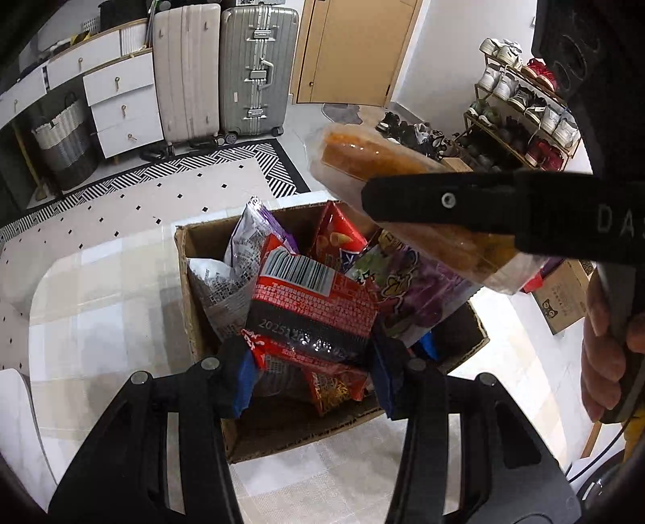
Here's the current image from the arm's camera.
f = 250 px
How much larger is the depth of the wooden door at (354, 48) than that of the red snack packet at (311, 306) (metres)?
Answer:
Close to 1.59 m.
How much larger is the depth of the point at (176, 151) than that of the point at (192, 78) (metres)?
Answer:
Close to 0.29 m.
Between the point at (173, 146) and the point at (122, 119), what's closest to the camera?
Answer:
The point at (122, 119).
